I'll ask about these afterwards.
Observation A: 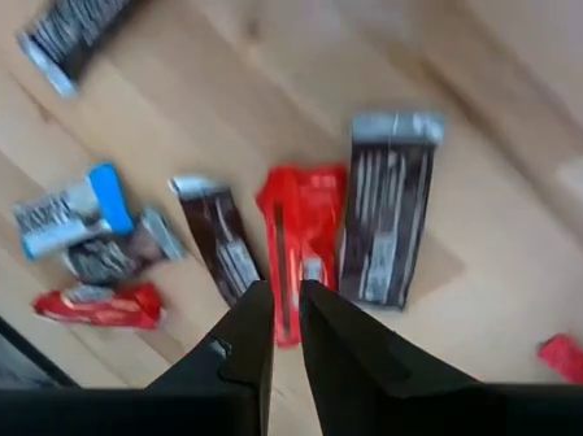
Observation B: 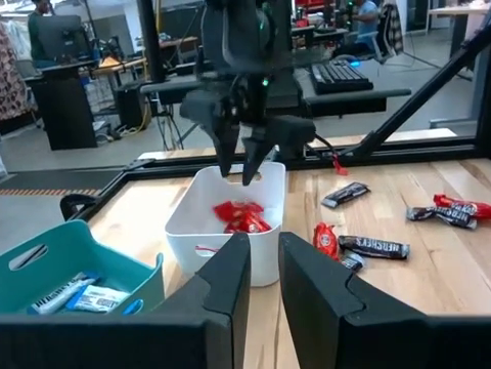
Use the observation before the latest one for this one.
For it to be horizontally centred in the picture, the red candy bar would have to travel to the right.
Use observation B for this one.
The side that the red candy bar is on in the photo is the right.
